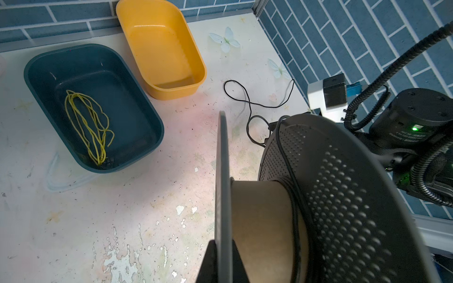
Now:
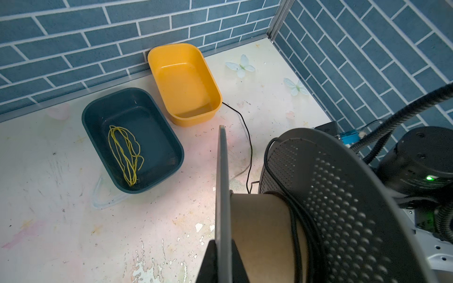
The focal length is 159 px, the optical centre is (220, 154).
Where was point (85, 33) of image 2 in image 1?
out of view
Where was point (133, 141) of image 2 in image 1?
[100, 112]
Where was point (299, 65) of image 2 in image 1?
[282, 47]
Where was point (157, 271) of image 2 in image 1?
[133, 258]
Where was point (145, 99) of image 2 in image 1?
[115, 62]
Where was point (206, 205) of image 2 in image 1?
[188, 186]
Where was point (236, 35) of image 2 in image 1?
[220, 3]
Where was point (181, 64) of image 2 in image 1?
[158, 27]
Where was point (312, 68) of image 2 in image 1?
[295, 51]
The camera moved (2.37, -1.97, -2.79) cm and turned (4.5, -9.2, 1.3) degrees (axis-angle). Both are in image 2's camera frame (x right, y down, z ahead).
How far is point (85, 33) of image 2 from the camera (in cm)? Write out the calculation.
In image 1: out of view, so can't triangulate
Depth ≈ 37.1 cm
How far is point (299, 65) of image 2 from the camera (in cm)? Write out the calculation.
In image 1: (282, 47)
Lens distortion: small, but non-square pixels can throw off triangulation
Depth ≈ 71.3 cm
